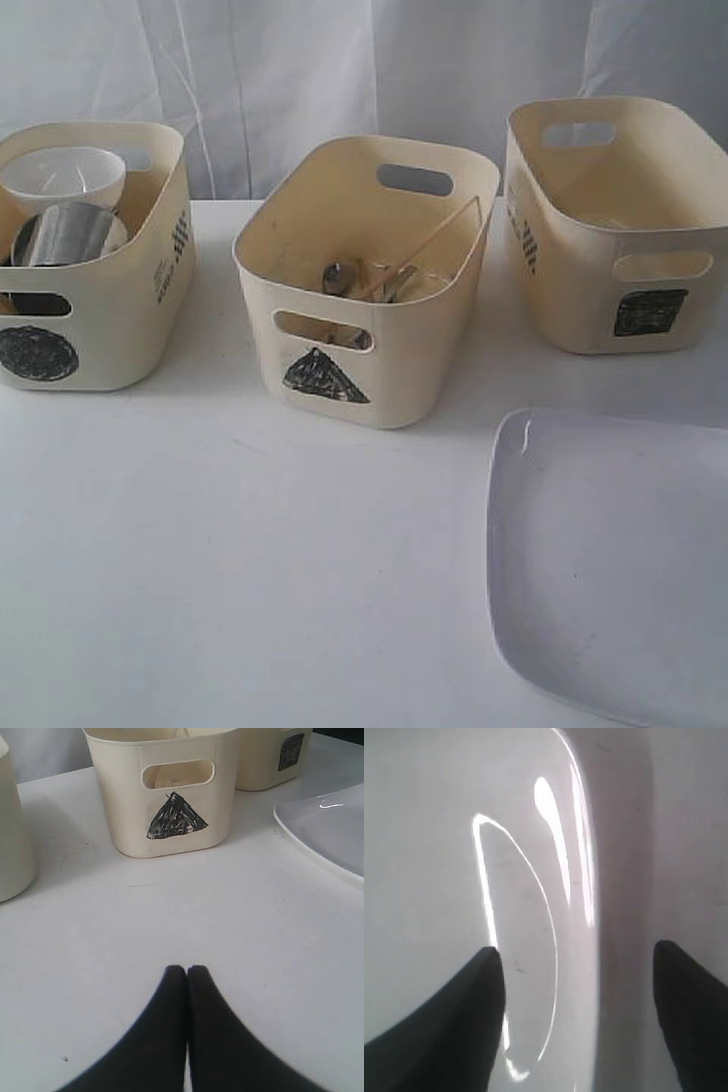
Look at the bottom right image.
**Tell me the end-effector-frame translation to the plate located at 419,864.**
It's 3.1 inches left, 0.6 inches up and 3.7 inches forward.

